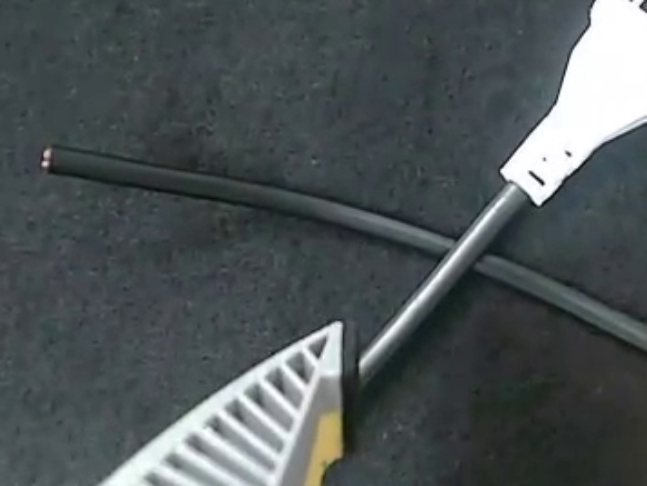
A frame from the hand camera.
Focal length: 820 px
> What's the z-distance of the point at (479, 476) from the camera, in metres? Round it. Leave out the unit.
0.15
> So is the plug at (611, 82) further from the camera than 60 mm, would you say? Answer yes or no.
Yes.
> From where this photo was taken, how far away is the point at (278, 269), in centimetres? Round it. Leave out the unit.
16
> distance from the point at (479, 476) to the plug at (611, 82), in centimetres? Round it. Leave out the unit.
7
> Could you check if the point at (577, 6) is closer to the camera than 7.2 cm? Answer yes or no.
No.
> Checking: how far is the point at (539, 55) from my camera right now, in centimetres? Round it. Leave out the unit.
15
